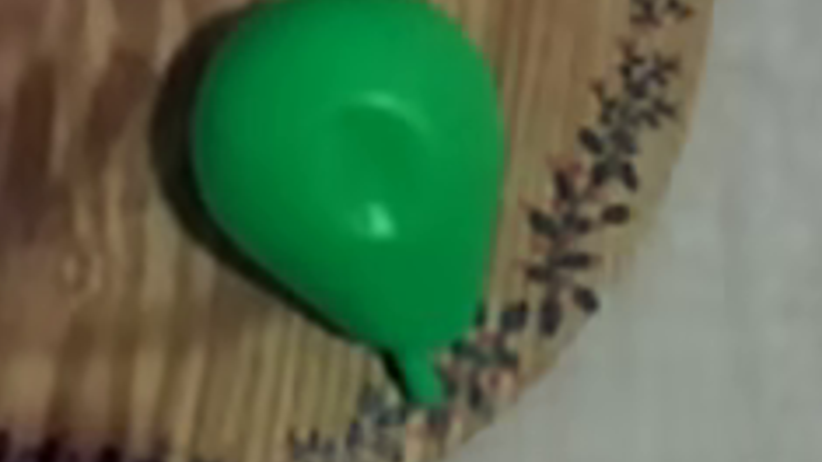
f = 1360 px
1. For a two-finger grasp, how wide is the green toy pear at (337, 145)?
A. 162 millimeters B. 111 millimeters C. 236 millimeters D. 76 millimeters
D
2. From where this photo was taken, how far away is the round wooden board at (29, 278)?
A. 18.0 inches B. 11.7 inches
B
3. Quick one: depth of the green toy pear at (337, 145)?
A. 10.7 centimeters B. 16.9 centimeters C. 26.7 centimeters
C
